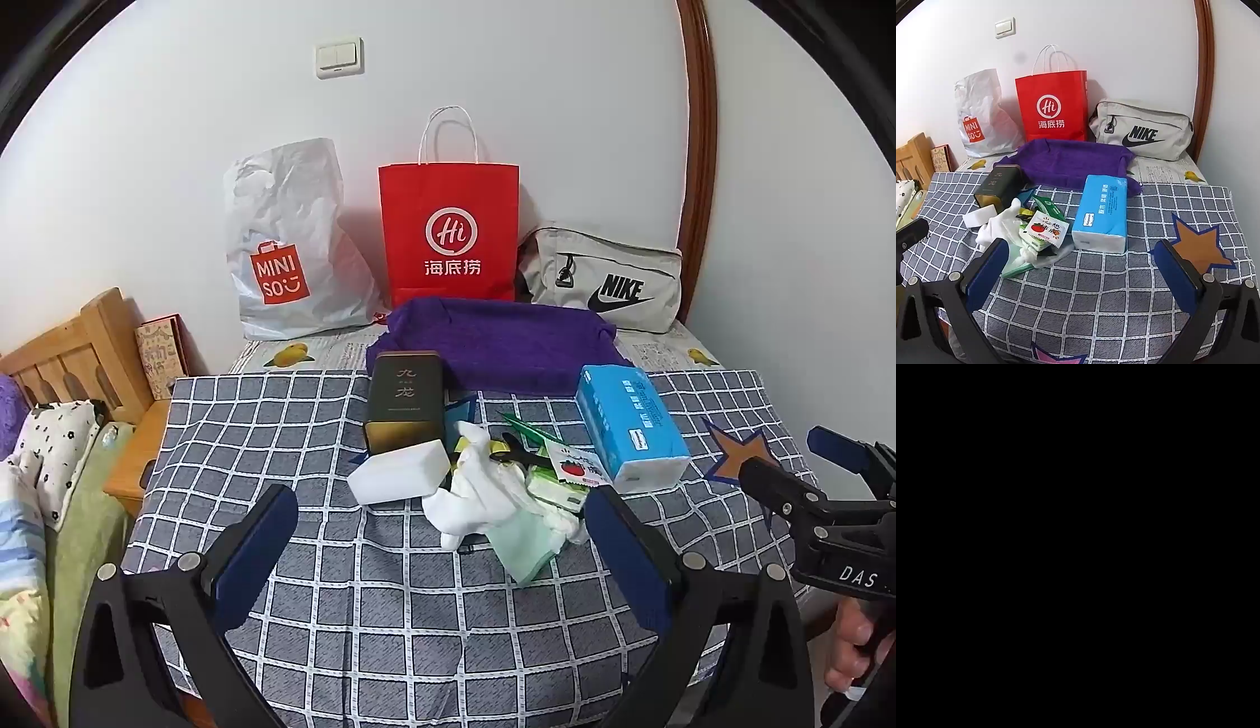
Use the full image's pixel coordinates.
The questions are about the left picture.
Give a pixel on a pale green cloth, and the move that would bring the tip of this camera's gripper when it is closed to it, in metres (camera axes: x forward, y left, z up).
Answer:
(520, 552), offset (0.122, -0.063, -0.097)

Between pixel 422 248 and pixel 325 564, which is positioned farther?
pixel 422 248

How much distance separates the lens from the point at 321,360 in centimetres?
50.8

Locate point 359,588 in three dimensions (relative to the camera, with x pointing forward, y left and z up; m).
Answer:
(0.239, 0.068, -0.161)

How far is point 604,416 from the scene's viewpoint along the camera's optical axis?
1.102 ft

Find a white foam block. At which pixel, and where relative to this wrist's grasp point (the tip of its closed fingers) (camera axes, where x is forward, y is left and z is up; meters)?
(398,471), offset (0.148, 0.036, -0.033)

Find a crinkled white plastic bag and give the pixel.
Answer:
(291, 242)

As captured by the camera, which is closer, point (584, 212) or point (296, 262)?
point (296, 262)

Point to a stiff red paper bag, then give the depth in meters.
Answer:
[448, 230], 0.527 meters

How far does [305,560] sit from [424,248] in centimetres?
49.4

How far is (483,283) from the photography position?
1.929 feet

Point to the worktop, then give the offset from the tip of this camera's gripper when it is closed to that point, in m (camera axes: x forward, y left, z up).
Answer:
[235,447], offset (0.232, 0.253, -0.037)

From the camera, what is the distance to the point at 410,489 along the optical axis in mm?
276

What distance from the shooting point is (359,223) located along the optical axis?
0.61 m

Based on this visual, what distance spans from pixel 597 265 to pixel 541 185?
211mm

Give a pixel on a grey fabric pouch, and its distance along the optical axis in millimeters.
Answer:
(604, 275), 550 millimeters

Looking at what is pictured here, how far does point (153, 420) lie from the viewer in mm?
657

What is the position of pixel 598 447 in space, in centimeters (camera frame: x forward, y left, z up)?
(35.1, -17.2, -6.3)

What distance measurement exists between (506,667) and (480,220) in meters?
0.58

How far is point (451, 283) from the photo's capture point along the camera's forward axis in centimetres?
58.8

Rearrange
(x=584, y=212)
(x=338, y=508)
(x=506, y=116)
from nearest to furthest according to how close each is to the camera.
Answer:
(x=338, y=508)
(x=506, y=116)
(x=584, y=212)

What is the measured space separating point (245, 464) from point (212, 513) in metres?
0.08

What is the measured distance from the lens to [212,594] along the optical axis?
0.05 m
